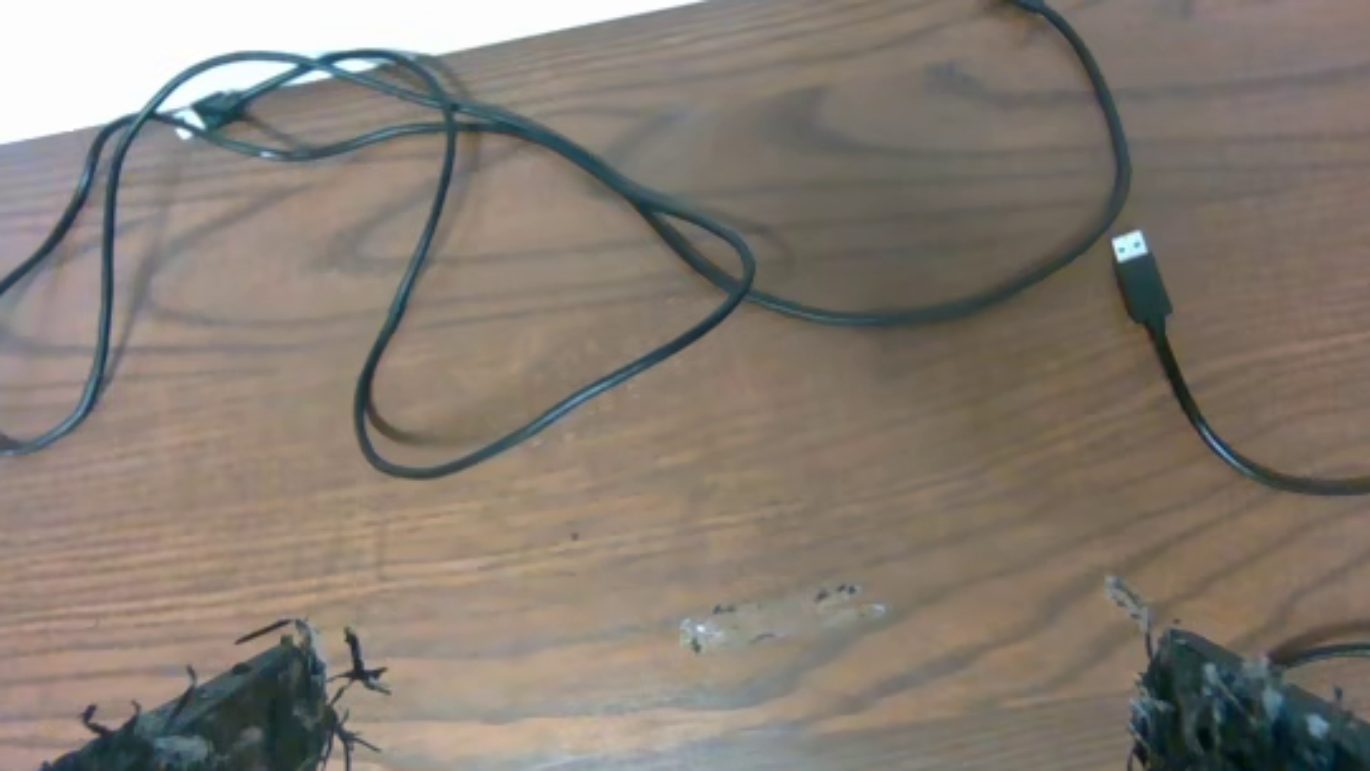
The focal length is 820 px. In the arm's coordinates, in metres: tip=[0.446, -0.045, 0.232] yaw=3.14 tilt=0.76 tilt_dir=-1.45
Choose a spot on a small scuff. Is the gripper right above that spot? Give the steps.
Small scuff: pixel (746, 625)
Spot straight below the gripper: (786, 703)
Offset right in the picture ≈ -0.015 m
Offset up in the picture ≈ 0.029 m
Picture right, in the arm's axes = (cos(yaw), sin(yaw)) = (cos(3.14), sin(3.14)) = (-1.000, 0.002)
Picture up, in the arm's axes = (-sin(yaw), cos(yaw)) = (-0.002, -1.000)
Move = offset right * picture right + offset up * picture up = -0.015 * (-1.000, 0.002) + 0.029 * (-0.002, -1.000) = (0.015, -0.029) m
Goal = tip + move = (0.446, -0.045) + (0.015, -0.029) = (0.461, -0.074) m
Distance to move = sqrt(0.015^2 + (-0.029)^2) = 0.033 m
Lined up (within 0.02 m)? 0.033 >= 0.02, so no
